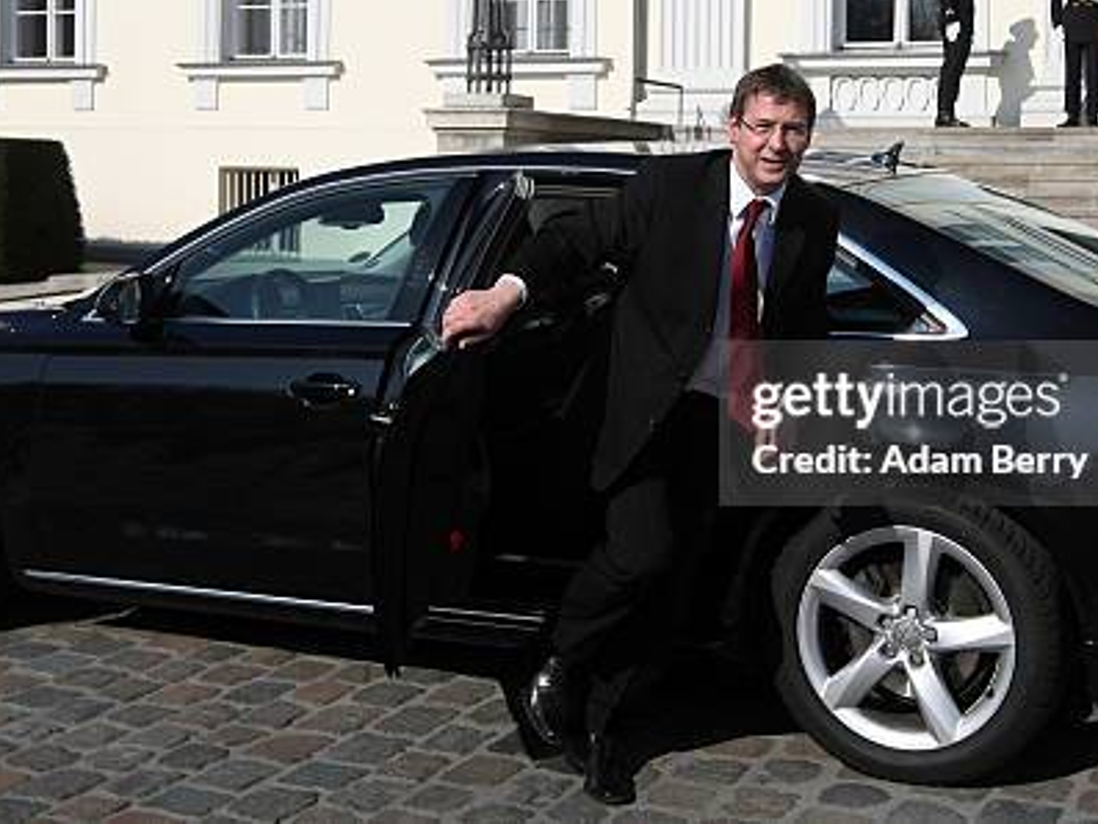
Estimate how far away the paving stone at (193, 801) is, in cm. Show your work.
Edges: (140, 807), (233, 807)
True size: about 21.4 cm
Apparent size = 233 - 140 = 93 px
Focal length: about 1720 px
Distance from the camera = focal length * true size / apparent size = 1720 * 21.4 / 93 = 395.8 cm
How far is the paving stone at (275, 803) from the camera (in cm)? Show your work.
Edges: (232, 806), (317, 805)
True size: about 19.5 cm
Apparent size = sqrt((317 - 232)^2 + (806 - 805)^2) = 85 px
Distance from the camera = focal length * true size / apparent size = 1720 * 19.5 / 85 = 394.6 cm
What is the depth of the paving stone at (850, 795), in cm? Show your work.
Edges: (823, 791), (889, 799)
True size: about 15.5 cm
Apparent size = sqrt((889 - 823)^2 + (799 - 791)^2) = 66 px
Distance from the camera = focal length * true size / apparent size = 1720 * 15.5 / 66 = 403.9 cm
